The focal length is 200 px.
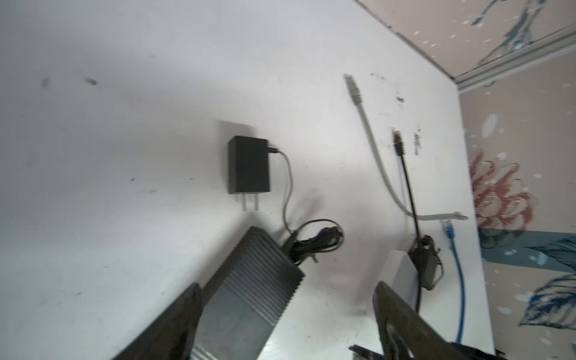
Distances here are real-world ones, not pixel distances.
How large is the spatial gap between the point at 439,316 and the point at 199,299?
1.560ft

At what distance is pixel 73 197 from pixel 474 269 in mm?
729

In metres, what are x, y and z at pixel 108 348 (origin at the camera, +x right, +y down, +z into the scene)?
(-0.122, 0.111, 0.138)

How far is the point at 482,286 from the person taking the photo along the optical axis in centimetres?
50.5

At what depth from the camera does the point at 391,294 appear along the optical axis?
82mm

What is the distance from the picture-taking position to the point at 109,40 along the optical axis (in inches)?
6.34

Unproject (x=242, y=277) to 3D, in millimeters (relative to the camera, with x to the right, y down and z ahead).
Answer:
(-36, 79, 167)

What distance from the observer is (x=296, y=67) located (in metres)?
0.266

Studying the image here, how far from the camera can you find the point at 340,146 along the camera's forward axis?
0.957ft

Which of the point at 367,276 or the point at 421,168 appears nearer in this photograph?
the point at 367,276

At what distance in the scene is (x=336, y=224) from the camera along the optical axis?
26.7 cm

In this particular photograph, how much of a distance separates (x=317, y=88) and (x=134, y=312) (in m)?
0.291

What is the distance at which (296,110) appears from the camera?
0.256 metres

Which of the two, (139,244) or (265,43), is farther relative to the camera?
(265,43)

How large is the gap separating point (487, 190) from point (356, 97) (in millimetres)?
566

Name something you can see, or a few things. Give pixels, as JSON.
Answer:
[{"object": "grey cable", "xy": [373, 146]}, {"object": "blue cable", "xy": [462, 288]}, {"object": "black cable", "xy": [405, 174]}]

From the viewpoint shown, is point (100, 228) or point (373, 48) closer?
point (100, 228)

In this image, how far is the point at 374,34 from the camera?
385mm
